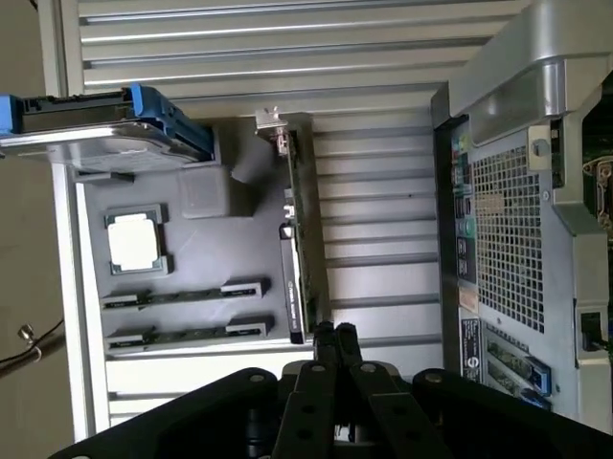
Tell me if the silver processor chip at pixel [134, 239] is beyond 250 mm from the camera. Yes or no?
yes
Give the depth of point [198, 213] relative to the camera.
It's 208 mm away.
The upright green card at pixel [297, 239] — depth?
I'd estimate 272 mm.
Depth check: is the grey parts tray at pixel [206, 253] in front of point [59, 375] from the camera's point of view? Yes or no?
yes
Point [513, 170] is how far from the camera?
Maybe 236 mm.
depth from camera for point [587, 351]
It's roughly 188 mm from the lens.
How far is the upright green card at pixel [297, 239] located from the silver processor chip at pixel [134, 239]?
Roughly 160 mm in a straight line.
